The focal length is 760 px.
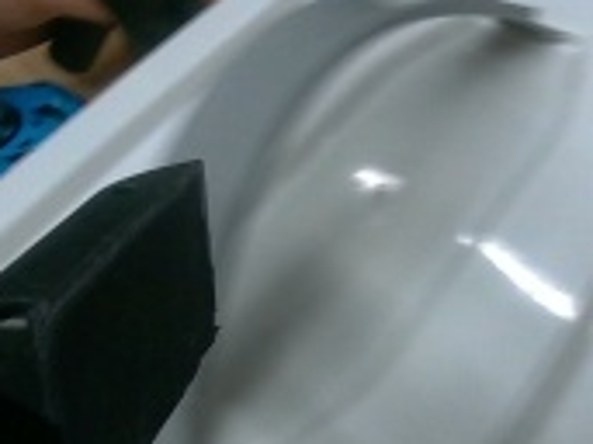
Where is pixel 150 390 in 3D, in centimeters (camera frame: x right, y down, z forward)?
(-1.4, 1.7, 8.3)

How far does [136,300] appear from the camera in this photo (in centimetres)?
7.9

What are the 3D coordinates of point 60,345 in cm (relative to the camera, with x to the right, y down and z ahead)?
(-1.9, 1.0, 6.8)

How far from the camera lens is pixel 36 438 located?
70 mm

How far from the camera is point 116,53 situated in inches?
17.68

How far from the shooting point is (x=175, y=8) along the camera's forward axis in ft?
1.061

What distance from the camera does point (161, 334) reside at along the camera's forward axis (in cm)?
8.4

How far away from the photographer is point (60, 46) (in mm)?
396

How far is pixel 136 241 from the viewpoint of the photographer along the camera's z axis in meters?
0.078

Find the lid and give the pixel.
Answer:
(539, 209)

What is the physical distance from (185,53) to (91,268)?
0.172m

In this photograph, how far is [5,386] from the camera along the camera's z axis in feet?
0.224

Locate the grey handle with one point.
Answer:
(306, 46)
